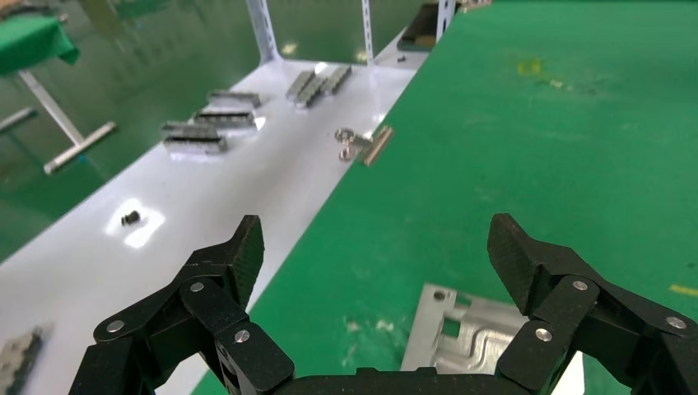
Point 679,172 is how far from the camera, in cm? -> Roughly 32.7 centimeters
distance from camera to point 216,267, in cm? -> Roughly 12.0 centimeters
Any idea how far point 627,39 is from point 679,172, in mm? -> Roughly 283 millimeters
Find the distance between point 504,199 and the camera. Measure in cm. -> Roughly 32.9 centimeters
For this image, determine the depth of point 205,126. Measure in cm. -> Roughly 62.9 centimeters
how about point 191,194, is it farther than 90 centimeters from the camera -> No
